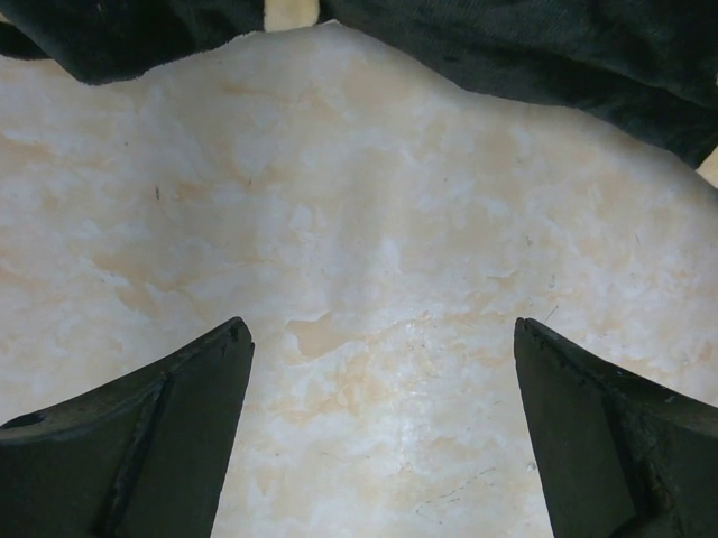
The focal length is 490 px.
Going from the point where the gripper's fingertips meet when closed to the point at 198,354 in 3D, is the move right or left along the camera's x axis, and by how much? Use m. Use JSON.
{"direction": "left", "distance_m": 0.044}

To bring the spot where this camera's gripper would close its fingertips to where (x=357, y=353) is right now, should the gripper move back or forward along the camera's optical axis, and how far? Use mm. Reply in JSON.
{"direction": "forward", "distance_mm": 186}

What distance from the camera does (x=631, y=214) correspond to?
390 millimetres

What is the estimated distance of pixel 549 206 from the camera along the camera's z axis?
1.217ft

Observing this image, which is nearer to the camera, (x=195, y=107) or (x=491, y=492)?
(x=195, y=107)

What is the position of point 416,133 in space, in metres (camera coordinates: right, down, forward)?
(0.042, -0.096, 0.343)

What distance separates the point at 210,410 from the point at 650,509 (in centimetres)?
9.2

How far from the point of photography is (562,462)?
0.356 ft

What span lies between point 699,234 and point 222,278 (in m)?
0.399

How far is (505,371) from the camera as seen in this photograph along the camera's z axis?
36.4 cm

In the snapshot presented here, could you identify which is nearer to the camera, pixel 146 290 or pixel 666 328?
pixel 146 290

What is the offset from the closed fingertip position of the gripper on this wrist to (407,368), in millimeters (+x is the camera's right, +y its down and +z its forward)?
(28, 51, 195)

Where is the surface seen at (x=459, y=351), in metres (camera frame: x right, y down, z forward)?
(0.074, 0.061, 0.354)

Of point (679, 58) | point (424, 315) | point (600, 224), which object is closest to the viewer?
point (679, 58)

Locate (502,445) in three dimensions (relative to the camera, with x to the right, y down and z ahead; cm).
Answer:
(11.0, 13.5, 36.4)

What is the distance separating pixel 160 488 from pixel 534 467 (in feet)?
1.149

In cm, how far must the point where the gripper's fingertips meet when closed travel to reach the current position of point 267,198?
19.3

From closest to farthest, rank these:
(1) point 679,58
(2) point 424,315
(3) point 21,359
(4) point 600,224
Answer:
(1) point 679,58 → (3) point 21,359 → (2) point 424,315 → (4) point 600,224

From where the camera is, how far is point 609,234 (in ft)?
1.264

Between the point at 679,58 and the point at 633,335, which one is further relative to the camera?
the point at 633,335

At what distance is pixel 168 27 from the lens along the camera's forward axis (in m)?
0.252

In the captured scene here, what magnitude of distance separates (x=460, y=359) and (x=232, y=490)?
0.586ft

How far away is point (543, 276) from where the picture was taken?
0.370m

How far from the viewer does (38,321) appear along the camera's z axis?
11.35 inches

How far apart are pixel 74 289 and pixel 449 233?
0.244 metres

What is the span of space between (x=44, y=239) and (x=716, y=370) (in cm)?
53.1

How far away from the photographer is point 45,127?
287mm
